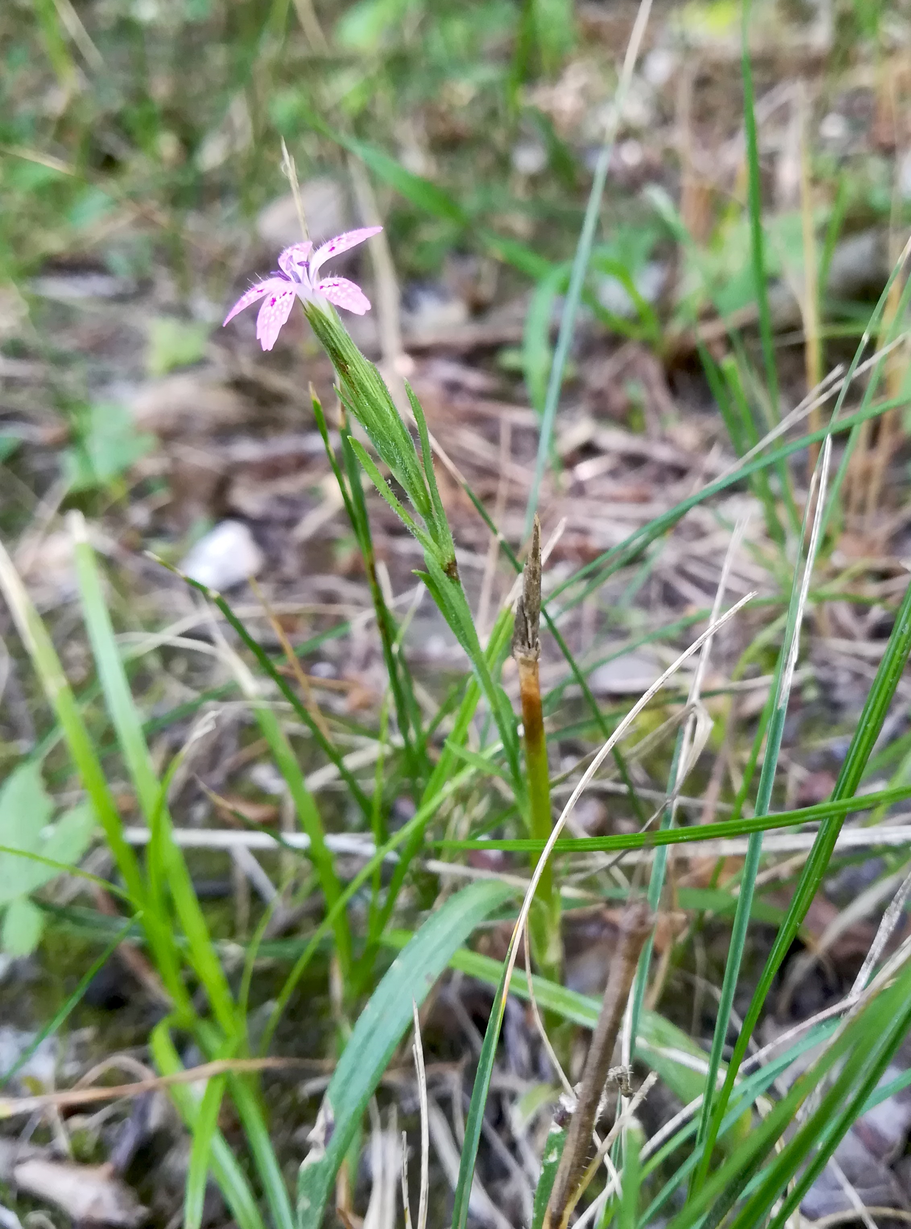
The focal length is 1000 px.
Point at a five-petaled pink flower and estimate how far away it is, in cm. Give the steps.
Location: (302, 285)
Endpoints: (223, 327), (381, 229)
Span in the image = √((381 − 223)² + (327 − 229)²) = 186 px
Actual span ≈ 1.3 cm
Distance = focal length × actual span / span in the image = 1000 × 1.3 / 186 = 7.0 cm
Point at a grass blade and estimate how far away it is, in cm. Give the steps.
Location: (766, 794)
Endpoints: (692, 1187), (827, 444)
Span in the image = √((827 − 692)² + (1187 − 444)²) = 755 px
Actual span ≈ 5.8 cm
Distance = focal length × actual span / span in the image = 1000 × 5.8 / 755 = 7.7 cm
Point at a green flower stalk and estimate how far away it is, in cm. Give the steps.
Location: (539, 758)
Endpoints: (535, 515), (553, 980)
Span in the image = √((553 − 535)² + (980 − 515)²) = 465 px
Actual span ≈ 3.6 cm
Distance = focal length × actual span / span in the image = 1000 × 3.6 / 465 = 7.7 cm
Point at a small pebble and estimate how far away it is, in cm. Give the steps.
Location: (224, 557)
Endpoints: (181, 570), (256, 545)
Span in the image = √((256 − 181)² + (570 − 545)²) = 79 px
Actual span ≈ 1.3 cm
Distance = focal length × actual span / span in the image = 1000 × 1.3 / 79 = 16.5 cm
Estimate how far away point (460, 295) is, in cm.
21.4
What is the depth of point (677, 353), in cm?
18.3
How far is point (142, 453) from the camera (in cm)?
17.7
